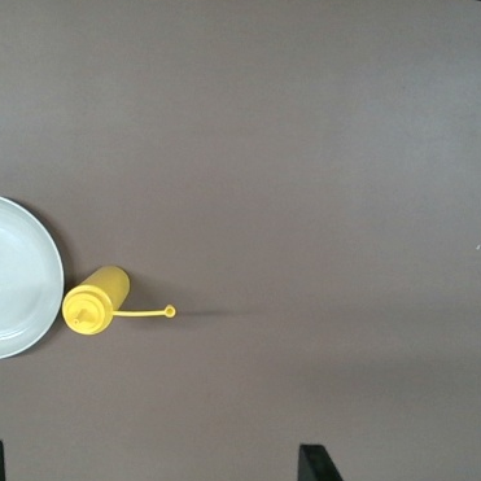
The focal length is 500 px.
The Euclidean distance from the gripper fingertips to the yellow squeeze bottle is 11.7 inches.
